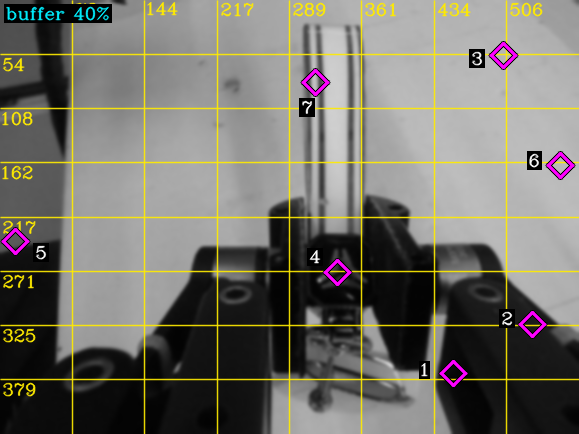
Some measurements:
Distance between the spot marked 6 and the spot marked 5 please 1262 mm.
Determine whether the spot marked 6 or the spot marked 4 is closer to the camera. The spot marked 4.
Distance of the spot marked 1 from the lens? 69 mm.
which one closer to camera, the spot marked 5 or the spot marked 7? The spot marked 7.
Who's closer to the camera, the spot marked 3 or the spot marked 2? The spot marked 2.
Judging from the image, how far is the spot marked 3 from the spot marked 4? 409 mm.
